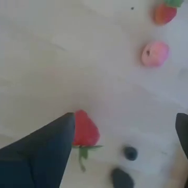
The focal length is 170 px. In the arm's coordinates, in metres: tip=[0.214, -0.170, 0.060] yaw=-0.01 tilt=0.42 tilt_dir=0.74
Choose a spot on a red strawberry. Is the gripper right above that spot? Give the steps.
Red strawberry: at (84, 131)
Spot straight below the gripper: (102, 106)
Gap right in the picture ≈ -0.020 m
Gap up in the picture ≈ -0.023 m
Picture right, in the arm's axes = (cos(yaw), sin(yaw)) = (cos(-0.01), sin(-0.01)) = (1.000, -0.010)
Picture up, in the arm's axes = (-sin(yaw), cos(yaw)) = (0.010, 1.000)
Move = gap right * picture right + gap up * picture up = -0.020 * (1.000, -0.010) + (-0.023) * (0.010, 1.000) = (-0.020, -0.023) m
New position = tip + move = (0.214, -0.170) + (-0.020, -0.023) = (0.194, -0.193) m
Distance to move = sqrt((-0.020)^2 + (-0.023)^2) = 0.030 m
Lined up (within 0.02 m)? 0.030 >= 0.02, so no
